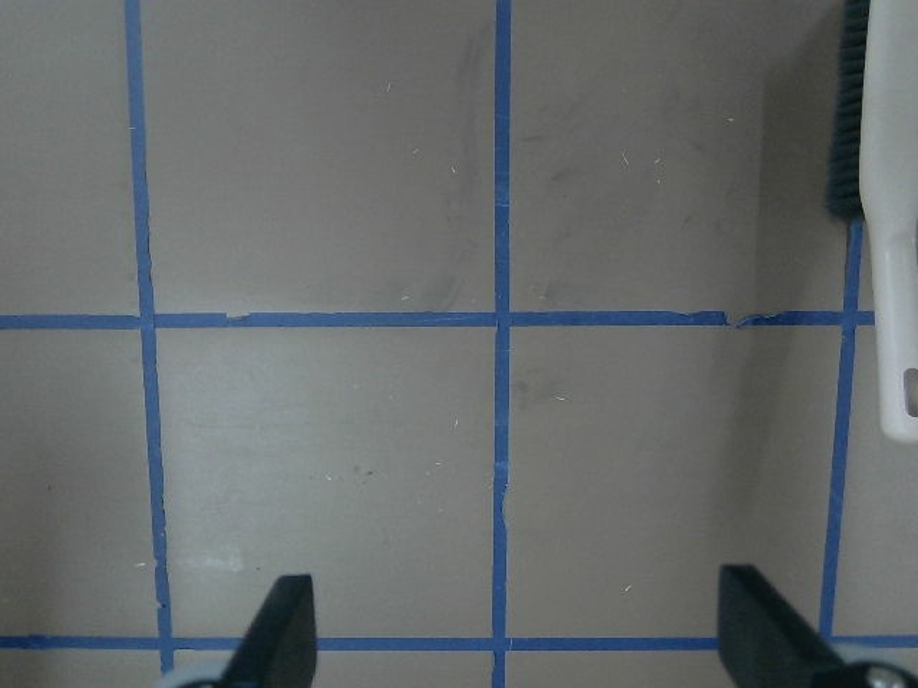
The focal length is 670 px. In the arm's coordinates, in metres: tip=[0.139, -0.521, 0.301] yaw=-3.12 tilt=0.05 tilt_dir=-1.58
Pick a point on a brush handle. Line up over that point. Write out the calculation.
Brush handle: pixel (891, 68)
Going straight down, the gripper lands at: (482, 403)
Error right in the picture ≈ 0.236 m
Error up in the picture ≈ 0.200 m
Picture right, in the arm's axes = (cos(yaw), sin(yaw)) = (cos(-3.12), sin(-3.12)) = (-1.000, -0.022)
Picture up, in the arm's axes = (-sin(yaw), cos(yaw)) = (0.022, -1.000)
Move = error right · picture right + error up · picture up = 0.236 · (-1.000, -0.022) + 0.200 · (0.022, -1.000) = (-0.232, -0.205) m
Target = tip + move = (0.139, -0.521) + (-0.232, -0.205) = (-0.093, -0.726) m
Length of the move = √((-0.232)² + (-0.205)²) = 0.310 m
Already lined up (within 0.02 m)? 0.310 ≥ 0.02, so no
